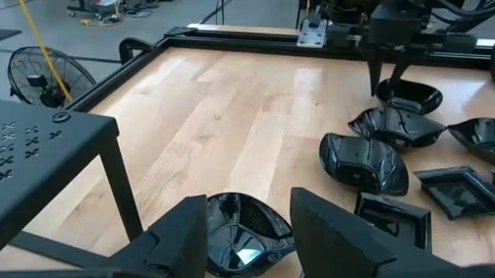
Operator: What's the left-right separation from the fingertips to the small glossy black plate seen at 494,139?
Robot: Right by 31.0 centimeters.
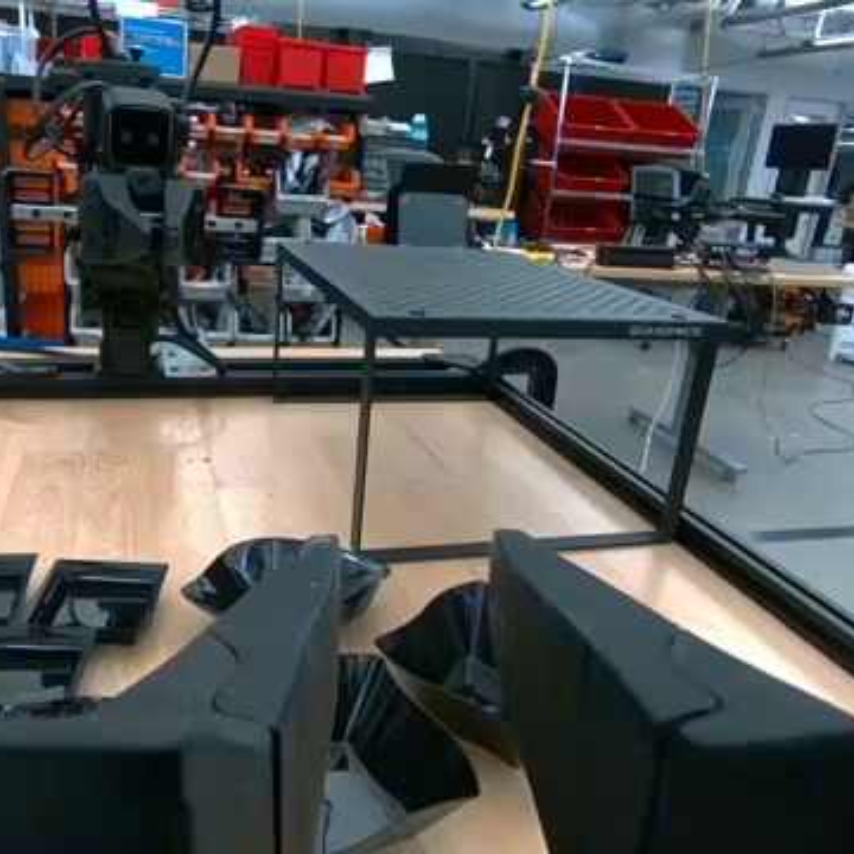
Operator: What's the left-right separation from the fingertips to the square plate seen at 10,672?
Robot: Left by 15.9 centimeters.
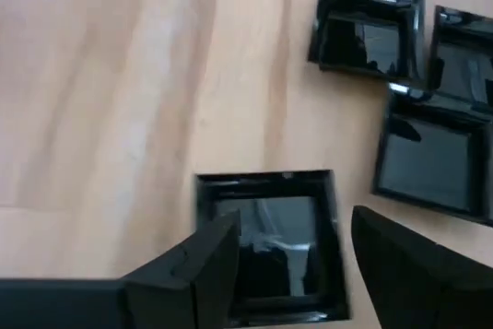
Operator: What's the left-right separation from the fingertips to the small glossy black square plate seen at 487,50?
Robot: Right by 12.1 centimeters.
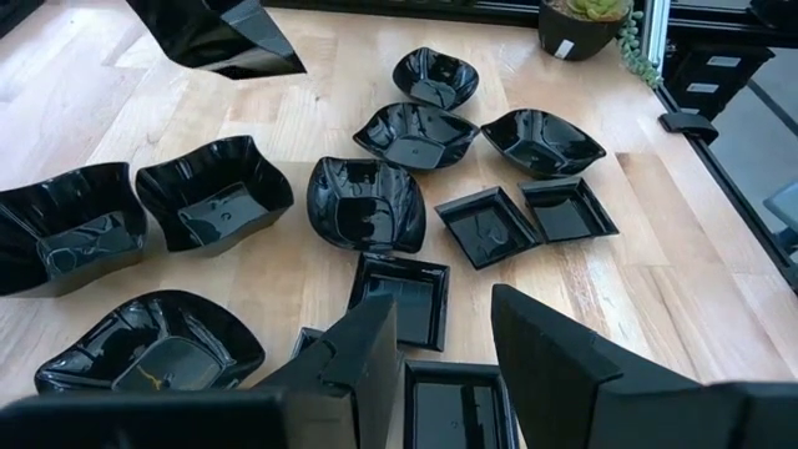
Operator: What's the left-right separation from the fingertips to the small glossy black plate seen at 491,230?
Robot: Right by 5.8 centimeters.
